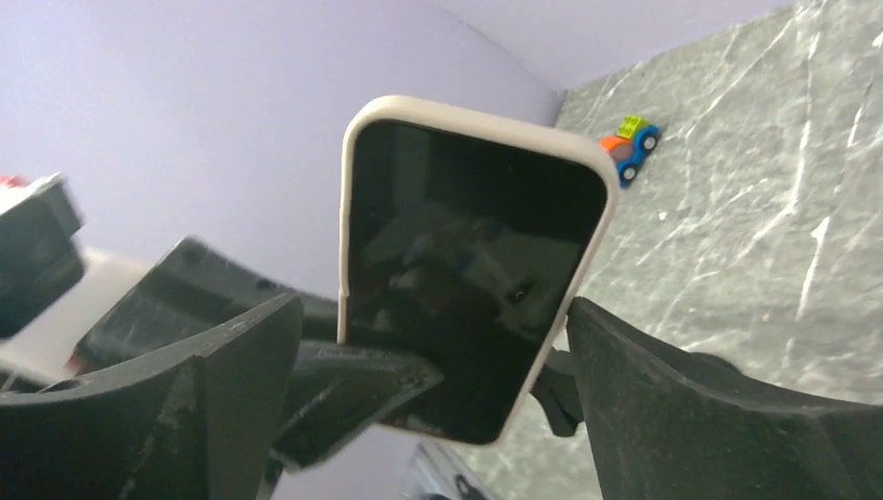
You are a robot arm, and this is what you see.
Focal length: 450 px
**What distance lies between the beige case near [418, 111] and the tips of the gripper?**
about 6.4 cm

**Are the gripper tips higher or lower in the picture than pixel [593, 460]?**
higher

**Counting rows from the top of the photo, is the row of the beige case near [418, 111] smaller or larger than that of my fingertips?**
smaller

